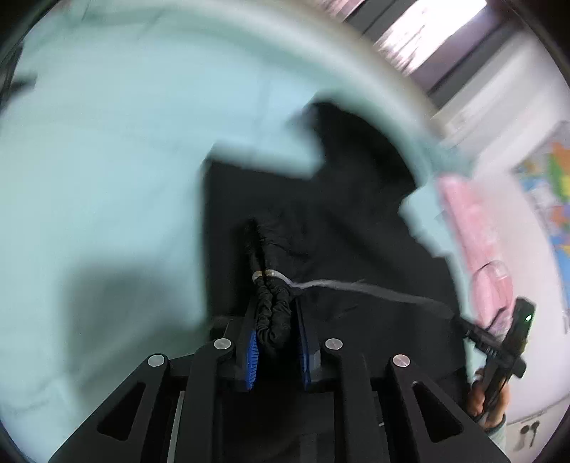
### Pixel (x=161, y=287) is how far from the camera? I need it in cm.
14.7 cm

### Please tell me the depth of pixel (x=133, y=180) as seen from the camera. I need it in cm.
17.8 cm

### What's the camera's distance to pixel (x=414, y=259)? I need it in cm.
30.8 cm

